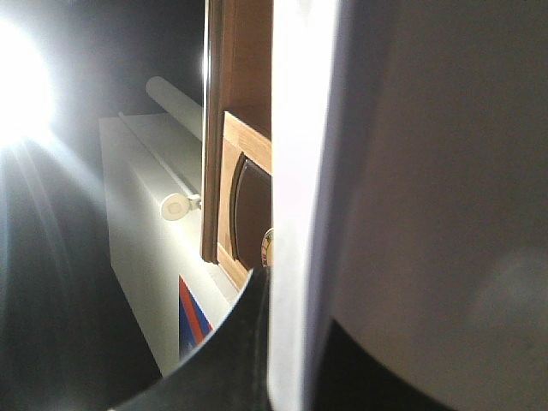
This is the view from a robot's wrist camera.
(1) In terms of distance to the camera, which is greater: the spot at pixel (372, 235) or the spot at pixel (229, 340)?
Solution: the spot at pixel (372, 235)
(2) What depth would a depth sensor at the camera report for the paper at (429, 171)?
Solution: roughly 15.3 cm
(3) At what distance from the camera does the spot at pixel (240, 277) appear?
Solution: roughly 114.2 cm
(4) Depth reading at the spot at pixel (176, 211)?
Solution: roughly 148.7 cm
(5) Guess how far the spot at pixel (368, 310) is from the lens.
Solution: roughly 14.9 cm
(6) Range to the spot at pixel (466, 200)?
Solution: roughly 16.5 cm
